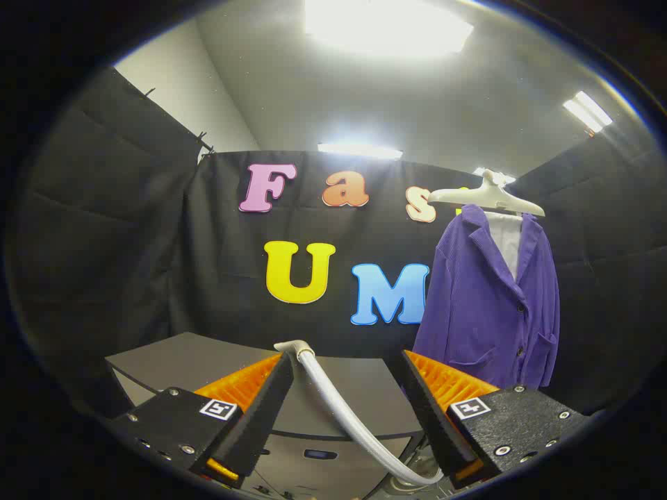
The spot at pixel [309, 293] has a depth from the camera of 0.993 m.
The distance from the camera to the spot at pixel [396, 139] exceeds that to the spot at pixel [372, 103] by 0.674 m.
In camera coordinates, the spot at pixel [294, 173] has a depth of 1.145 m.
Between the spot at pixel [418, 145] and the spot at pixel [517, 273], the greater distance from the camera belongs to the spot at pixel [418, 145].
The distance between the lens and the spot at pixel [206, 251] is 0.927 m.
